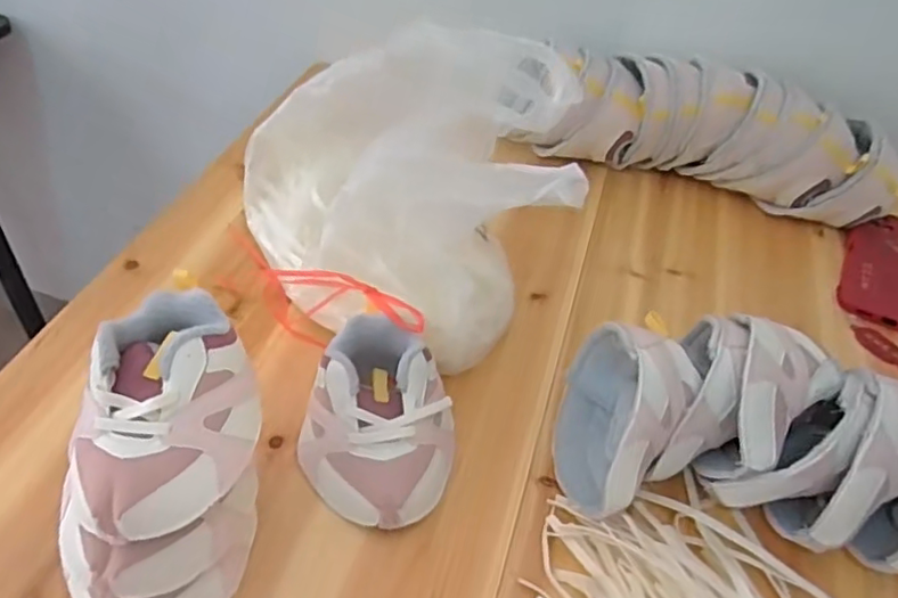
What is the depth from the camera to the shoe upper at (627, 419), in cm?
44.7
